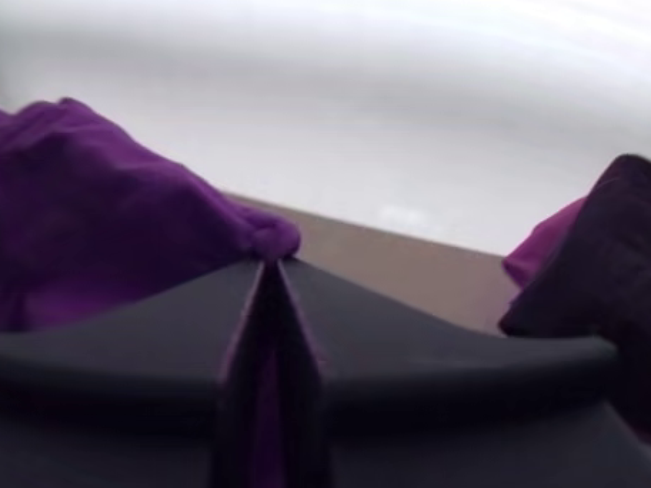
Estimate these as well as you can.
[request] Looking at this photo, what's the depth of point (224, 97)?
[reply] 51.2 centimeters
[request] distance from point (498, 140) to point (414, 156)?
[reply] 9.2 centimeters
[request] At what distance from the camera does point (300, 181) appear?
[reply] 58.4 centimeters
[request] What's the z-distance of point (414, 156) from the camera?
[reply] 51.1 centimeters
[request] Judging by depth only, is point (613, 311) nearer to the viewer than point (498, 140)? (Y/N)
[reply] Y
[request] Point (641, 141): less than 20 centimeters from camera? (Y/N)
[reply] N
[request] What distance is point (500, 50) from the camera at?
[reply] 39.3 centimeters
